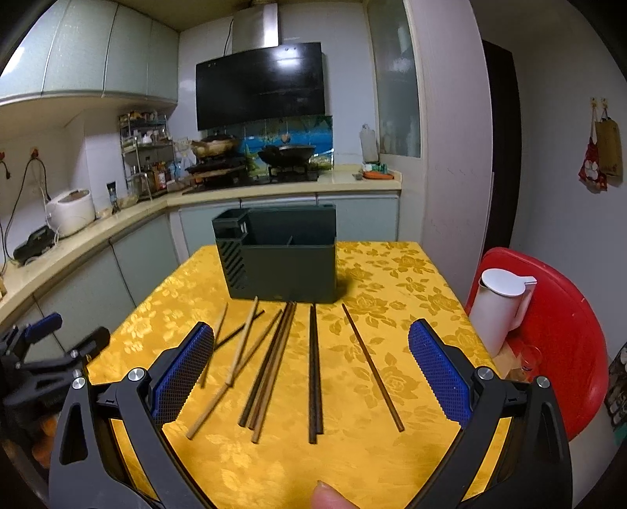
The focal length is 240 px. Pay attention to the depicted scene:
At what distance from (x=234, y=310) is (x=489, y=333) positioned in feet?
2.023

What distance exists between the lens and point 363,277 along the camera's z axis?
0.504 metres

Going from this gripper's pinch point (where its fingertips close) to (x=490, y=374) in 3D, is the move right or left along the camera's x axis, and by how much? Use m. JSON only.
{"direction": "right", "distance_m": 0.062}

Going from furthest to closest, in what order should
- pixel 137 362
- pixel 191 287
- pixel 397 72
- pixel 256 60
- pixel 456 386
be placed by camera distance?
pixel 256 60, pixel 397 72, pixel 191 287, pixel 137 362, pixel 456 386

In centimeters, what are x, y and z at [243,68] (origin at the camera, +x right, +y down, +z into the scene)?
(-43.0, -120.0, 114.0)

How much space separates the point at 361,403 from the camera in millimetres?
244

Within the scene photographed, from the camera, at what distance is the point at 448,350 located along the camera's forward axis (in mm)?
80

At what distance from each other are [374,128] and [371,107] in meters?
0.150

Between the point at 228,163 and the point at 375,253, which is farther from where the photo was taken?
the point at 228,163

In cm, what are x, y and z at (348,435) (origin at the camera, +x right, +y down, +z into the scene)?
(4.1, 19.3, 20.5)

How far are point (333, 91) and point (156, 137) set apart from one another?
4.055 feet

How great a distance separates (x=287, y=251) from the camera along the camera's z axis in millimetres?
394

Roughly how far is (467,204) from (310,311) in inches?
30.07

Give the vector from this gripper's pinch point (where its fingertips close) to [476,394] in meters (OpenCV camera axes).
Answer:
(0.055, 0.010, -0.072)

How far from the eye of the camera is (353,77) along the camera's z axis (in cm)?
126.0

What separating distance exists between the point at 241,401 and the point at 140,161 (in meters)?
1.557

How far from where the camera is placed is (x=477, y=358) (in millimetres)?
269

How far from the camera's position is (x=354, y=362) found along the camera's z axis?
0.997 feet

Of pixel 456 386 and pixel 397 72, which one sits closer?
pixel 456 386

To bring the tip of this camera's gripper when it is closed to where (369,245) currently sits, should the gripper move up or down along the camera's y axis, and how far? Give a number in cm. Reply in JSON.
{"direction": "up", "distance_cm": 6.9}

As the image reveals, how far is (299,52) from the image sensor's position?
3.579 ft

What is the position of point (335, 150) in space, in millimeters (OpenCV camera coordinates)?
(163, -707, 1494)

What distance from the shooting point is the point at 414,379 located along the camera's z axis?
0.864ft

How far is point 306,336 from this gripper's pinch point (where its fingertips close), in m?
0.245

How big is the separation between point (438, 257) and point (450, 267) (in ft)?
0.270

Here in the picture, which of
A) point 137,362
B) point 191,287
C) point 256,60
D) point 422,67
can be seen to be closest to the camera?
point 137,362
